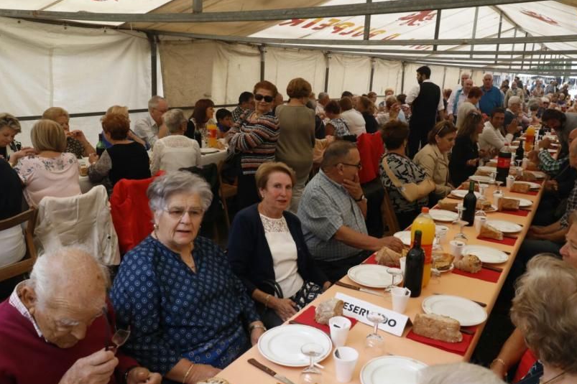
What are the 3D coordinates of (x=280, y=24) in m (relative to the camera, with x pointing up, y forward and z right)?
(2.63, 6.85, -0.12)

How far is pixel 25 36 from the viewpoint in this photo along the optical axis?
564 centimetres

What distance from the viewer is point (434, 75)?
19.2m

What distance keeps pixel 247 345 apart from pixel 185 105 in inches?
266

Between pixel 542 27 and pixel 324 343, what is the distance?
31.7 feet

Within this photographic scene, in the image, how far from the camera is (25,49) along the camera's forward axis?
224 inches

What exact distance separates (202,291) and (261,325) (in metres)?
0.39

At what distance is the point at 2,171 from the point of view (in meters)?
3.16

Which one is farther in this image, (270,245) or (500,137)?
(500,137)

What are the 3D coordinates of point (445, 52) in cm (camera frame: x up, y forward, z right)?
(250, 770, 283)

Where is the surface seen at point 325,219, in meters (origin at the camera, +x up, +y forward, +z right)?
(-0.18, 2.88, 0.25)

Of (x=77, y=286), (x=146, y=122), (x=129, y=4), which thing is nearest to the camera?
(x=77, y=286)

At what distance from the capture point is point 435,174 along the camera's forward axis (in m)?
4.50

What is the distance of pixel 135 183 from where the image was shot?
12.1 feet

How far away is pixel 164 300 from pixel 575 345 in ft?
4.89

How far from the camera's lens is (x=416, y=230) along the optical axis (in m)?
2.07

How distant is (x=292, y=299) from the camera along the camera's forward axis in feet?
8.41

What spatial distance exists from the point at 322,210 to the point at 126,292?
1435mm

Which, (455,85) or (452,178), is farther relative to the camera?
(455,85)

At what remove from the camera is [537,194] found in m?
4.15

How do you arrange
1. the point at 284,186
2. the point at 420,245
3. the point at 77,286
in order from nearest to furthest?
the point at 77,286
the point at 420,245
the point at 284,186

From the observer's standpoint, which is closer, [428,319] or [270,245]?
[428,319]

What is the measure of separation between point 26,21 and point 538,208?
6498 mm
